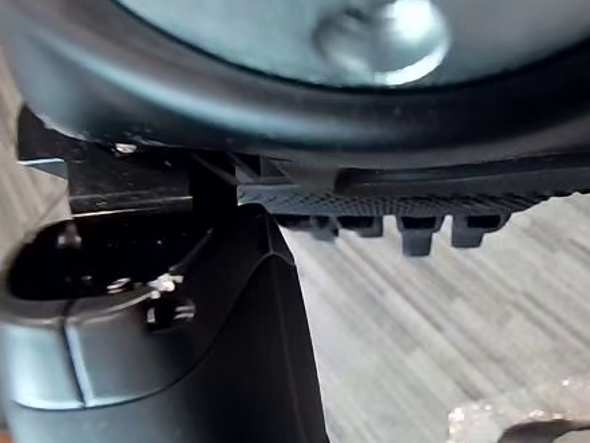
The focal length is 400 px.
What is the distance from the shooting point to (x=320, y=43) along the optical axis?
49 millimetres

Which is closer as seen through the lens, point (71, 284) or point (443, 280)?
point (71, 284)

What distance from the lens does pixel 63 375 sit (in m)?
0.049

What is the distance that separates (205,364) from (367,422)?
0.658 meters

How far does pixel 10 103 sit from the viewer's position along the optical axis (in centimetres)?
138.7

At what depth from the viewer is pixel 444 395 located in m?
0.568

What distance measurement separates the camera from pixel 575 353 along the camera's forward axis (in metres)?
0.493

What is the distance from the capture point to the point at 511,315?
1.793ft

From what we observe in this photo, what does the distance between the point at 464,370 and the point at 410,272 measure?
174 mm

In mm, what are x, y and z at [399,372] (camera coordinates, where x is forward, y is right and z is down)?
(611, 167, 243)

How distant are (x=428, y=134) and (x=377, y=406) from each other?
65.2 centimetres

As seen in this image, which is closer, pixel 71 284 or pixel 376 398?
pixel 71 284

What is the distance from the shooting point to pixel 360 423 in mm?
623

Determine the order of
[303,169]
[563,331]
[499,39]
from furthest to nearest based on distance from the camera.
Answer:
[563,331]
[303,169]
[499,39]

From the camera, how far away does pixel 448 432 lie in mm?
551

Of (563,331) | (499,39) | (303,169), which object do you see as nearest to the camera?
(499,39)

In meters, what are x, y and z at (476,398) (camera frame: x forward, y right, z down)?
(0.543, 0.268, 0.261)

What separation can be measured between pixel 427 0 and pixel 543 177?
41 millimetres

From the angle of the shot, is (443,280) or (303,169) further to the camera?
(443,280)

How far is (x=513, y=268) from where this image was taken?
562 mm

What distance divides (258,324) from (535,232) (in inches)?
24.20

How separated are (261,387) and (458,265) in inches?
23.80

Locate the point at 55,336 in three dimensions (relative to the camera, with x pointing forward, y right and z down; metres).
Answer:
(0.048, -0.027, 0.013)
